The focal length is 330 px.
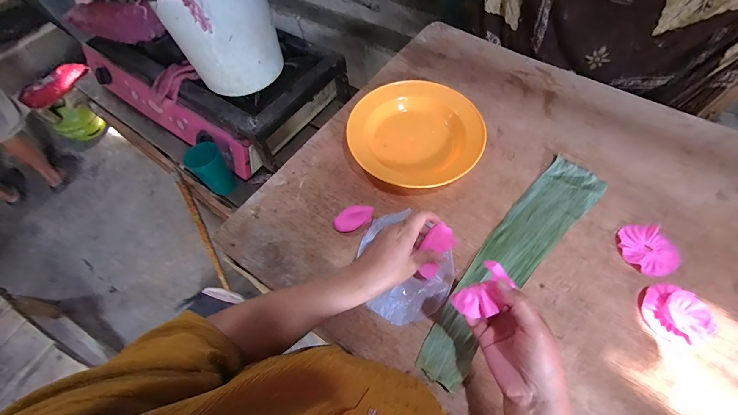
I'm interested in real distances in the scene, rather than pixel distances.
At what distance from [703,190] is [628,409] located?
1.150ft

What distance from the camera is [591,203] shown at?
49.6 centimetres

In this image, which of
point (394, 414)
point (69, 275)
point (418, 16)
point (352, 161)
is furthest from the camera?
point (69, 275)

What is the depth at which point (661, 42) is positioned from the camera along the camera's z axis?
0.533m

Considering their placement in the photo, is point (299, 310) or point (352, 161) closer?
point (299, 310)

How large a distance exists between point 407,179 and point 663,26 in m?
0.473

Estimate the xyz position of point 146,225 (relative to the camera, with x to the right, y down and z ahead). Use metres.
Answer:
(-1.193, 0.096, 1.749)

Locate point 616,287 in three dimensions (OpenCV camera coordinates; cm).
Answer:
(33.1, 10.7, 43.6)

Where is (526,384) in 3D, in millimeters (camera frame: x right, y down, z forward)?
(143, 161, 297)

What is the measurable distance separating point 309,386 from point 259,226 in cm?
28.6

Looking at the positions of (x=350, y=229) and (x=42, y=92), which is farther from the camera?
(x=42, y=92)

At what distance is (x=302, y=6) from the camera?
1.009 metres

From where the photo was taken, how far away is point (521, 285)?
1.441 ft

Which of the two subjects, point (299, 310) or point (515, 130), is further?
point (515, 130)

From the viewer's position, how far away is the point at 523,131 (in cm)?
56.5

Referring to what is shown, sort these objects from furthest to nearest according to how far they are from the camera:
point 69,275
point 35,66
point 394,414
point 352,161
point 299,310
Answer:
point 35,66
point 69,275
point 352,161
point 299,310
point 394,414

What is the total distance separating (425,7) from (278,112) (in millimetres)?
520

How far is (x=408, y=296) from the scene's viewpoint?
0.439m

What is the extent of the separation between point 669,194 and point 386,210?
0.426m

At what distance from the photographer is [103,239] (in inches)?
65.83

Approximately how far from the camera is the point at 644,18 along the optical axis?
52.4cm

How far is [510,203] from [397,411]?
0.339 meters

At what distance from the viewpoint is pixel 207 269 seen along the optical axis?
4.959 ft
